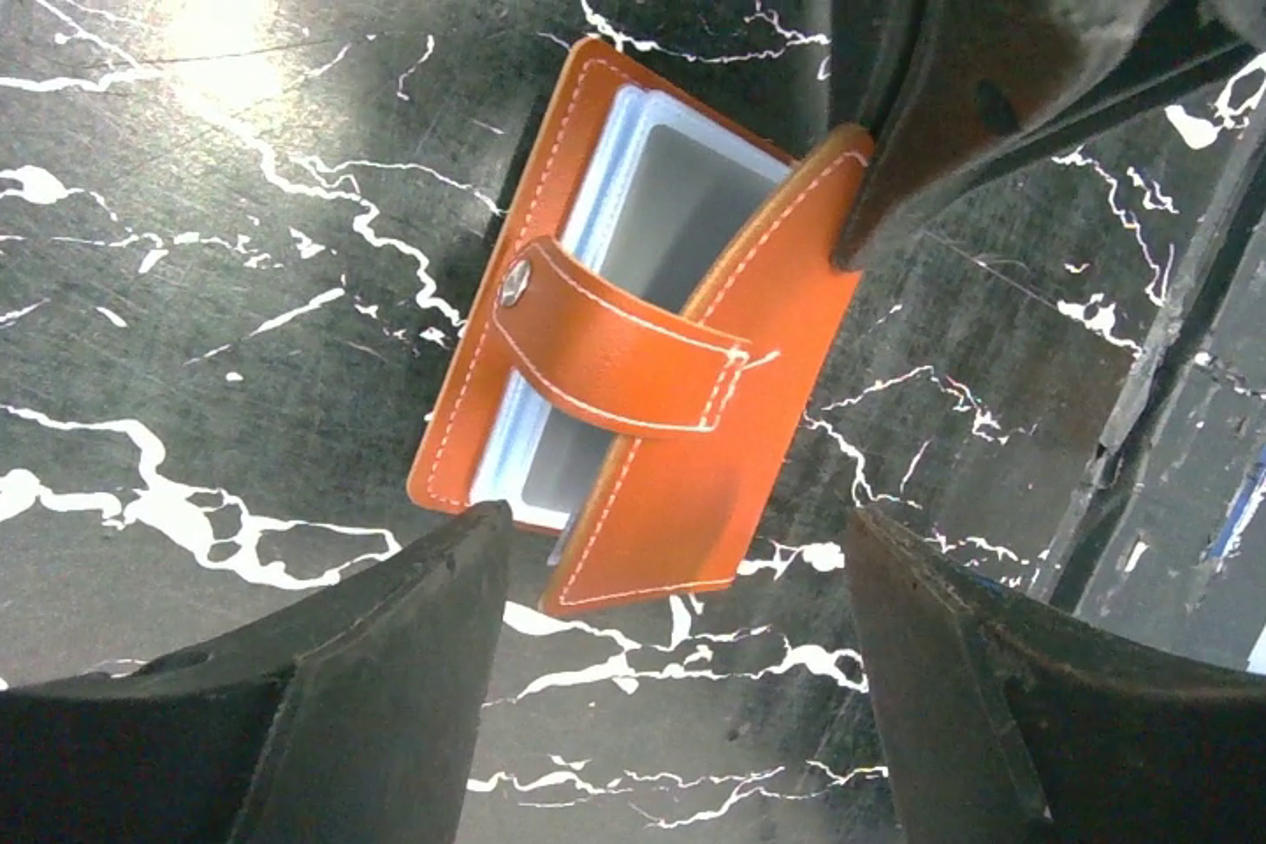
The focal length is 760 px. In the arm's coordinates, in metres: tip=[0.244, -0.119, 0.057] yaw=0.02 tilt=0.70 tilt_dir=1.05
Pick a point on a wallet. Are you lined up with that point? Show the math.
Wallet: pixel (640, 470)
Going straight down, the gripper lands at: (667, 513)
Gap right in the picture ≈ -0.009 m
Gap up in the picture ≈ 0.013 m
Picture right, in the arm's axes = (cos(yaw), sin(yaw)) = (cos(0.02), sin(0.02)) = (1.000, 0.020)
Picture up, in the arm's axes = (-sin(yaw), cos(yaw)) = (-0.020, 1.000)
Move = gap right * picture right + gap up * picture up = -0.009 * (1.000, 0.020) + 0.013 * (-0.020, 1.000) = (-0.009, 0.013) m
Target = tip + move = (0.244, -0.119) + (-0.009, 0.013) = (0.235, -0.106) m
Length of the move = sqrt((-0.009)^2 + 0.013^2) = 0.016 m
Lined up (within 0.02 m)? 0.016 < 0.02, so yes
